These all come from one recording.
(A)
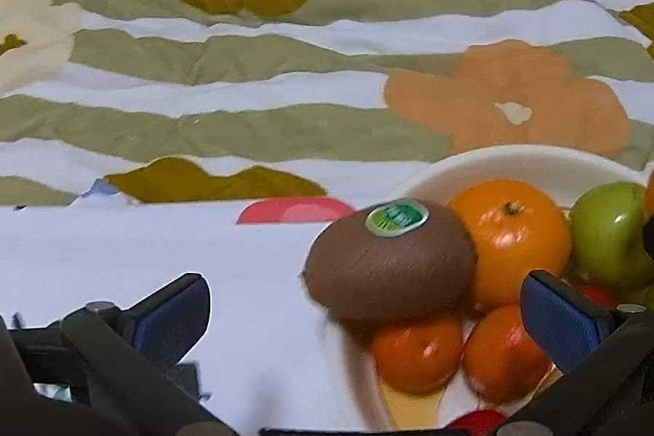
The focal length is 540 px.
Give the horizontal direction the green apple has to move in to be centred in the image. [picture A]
Left.
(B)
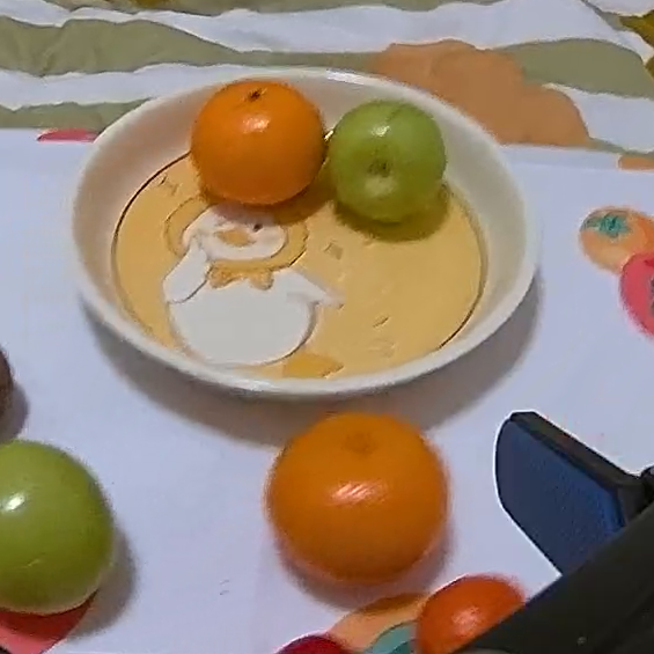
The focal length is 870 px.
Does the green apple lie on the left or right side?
Left.
